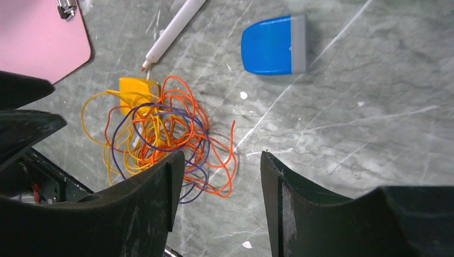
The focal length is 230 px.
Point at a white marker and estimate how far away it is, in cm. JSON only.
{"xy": [182, 15], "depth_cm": 22.1}
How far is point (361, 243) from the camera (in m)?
0.041
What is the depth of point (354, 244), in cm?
4.3
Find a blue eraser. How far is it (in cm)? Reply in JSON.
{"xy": [273, 38], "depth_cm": 17.7}
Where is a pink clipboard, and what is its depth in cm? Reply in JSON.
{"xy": [44, 45], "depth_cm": 33.4}
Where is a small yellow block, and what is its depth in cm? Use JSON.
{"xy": [133, 85], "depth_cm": 24.9}
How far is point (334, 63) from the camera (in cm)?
18.2
